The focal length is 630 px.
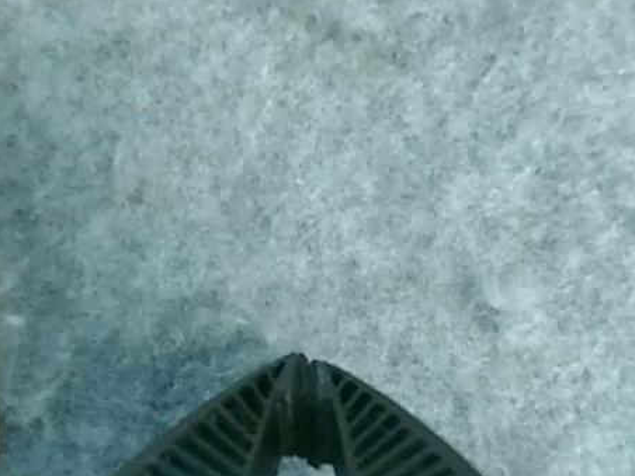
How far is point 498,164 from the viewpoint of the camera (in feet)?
0.451

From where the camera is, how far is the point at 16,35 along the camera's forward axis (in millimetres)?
163

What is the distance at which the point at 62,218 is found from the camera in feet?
0.498

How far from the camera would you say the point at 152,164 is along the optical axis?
0.151 meters

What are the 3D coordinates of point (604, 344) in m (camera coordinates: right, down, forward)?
(0.059, 0.022, 0.128)

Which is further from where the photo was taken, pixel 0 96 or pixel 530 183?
pixel 0 96

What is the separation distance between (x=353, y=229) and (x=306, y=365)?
3.1 centimetres

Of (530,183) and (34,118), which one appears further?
(34,118)

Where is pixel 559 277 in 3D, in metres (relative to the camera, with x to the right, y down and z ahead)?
(0.051, 0.008, 0.131)

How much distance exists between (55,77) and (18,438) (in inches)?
3.34

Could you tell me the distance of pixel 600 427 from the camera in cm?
12.5

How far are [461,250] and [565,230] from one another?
22mm

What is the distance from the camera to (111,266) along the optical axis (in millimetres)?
148

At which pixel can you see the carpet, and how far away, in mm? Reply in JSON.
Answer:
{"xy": [446, 128], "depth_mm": 141}

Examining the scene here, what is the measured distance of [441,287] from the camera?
0.135 meters

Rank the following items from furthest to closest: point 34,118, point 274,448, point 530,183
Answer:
point 34,118, point 530,183, point 274,448

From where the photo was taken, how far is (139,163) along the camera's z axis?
15.1cm

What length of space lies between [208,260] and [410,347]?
0.161 feet
